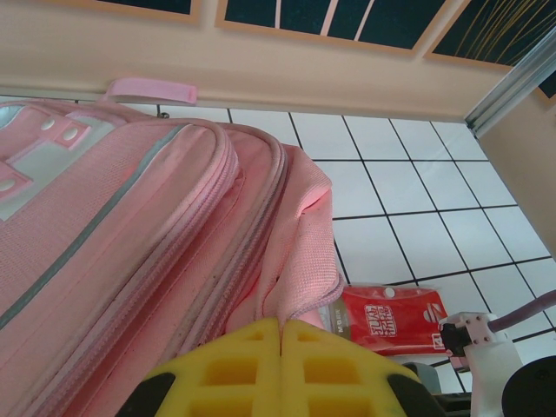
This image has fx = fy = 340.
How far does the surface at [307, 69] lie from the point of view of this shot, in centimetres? ~53.2 centimetres
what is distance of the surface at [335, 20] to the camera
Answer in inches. ~18.6 inches
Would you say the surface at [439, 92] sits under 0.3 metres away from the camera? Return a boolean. False
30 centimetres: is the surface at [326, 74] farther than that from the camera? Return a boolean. True
